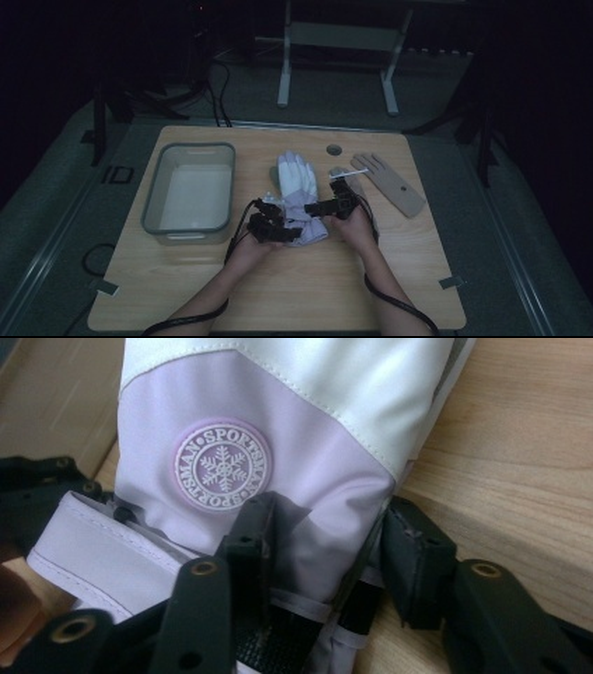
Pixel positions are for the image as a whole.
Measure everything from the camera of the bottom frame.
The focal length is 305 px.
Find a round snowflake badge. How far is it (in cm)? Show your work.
Position in the image: (223, 465)
Edge pixels: (180, 488), (262, 444)
Span in pixels = sqrt((262 - 180)^2 + (488 - 444)^2) = 93 px
Physical span: about 3.0 cm
Depth = focal length * physical span / span in pixels = 305 * 3.0 / 93 = 9.8 cm
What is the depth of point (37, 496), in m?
0.116
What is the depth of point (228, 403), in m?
0.088
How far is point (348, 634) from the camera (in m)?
0.087
